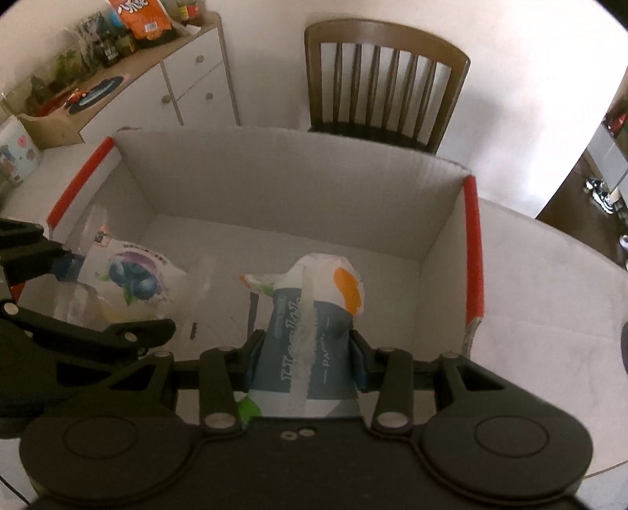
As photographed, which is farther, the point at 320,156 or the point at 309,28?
the point at 309,28

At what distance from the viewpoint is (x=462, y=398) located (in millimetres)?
61

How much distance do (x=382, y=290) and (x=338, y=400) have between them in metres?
0.145

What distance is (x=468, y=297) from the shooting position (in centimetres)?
12.3

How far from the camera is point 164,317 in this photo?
0.160 m

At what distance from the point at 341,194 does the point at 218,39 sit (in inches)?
34.27

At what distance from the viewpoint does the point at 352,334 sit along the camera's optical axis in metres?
0.121

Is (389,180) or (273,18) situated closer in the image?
(389,180)

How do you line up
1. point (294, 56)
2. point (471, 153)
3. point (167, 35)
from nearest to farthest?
1. point (167, 35)
2. point (294, 56)
3. point (471, 153)

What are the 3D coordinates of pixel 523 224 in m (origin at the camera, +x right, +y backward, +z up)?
(0.244, -0.264, 0.050)

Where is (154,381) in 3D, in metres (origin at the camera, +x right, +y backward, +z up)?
(-0.042, -0.068, -0.031)

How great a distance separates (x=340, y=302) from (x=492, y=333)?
0.171 m

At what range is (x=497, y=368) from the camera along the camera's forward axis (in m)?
0.197

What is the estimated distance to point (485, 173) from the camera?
902 mm

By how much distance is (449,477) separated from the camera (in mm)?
37

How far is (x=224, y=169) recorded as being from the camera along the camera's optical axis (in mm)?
201

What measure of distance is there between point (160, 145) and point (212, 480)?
22.1 centimetres

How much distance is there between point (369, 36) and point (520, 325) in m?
0.779

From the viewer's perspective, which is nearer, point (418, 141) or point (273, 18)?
point (273, 18)

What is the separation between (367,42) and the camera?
610mm

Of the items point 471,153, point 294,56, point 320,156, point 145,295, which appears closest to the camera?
point 145,295

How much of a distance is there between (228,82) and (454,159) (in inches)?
32.99

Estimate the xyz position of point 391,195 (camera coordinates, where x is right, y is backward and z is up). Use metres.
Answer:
(0.055, -0.185, 0.048)
